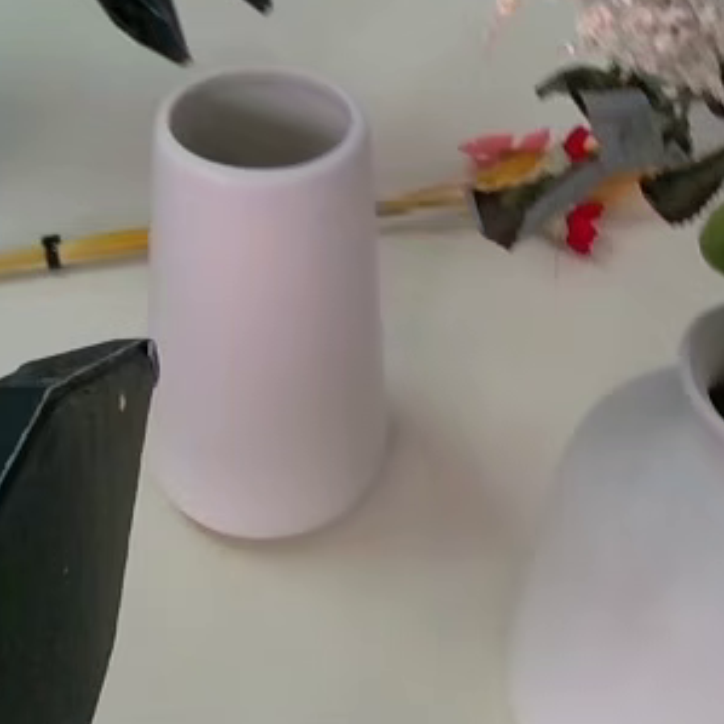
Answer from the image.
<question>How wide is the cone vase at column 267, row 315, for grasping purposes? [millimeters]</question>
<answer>65 millimeters</answer>
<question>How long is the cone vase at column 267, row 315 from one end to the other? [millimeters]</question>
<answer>146 millimeters</answer>
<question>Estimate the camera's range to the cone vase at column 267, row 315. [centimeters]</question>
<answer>25.2 centimeters</answer>
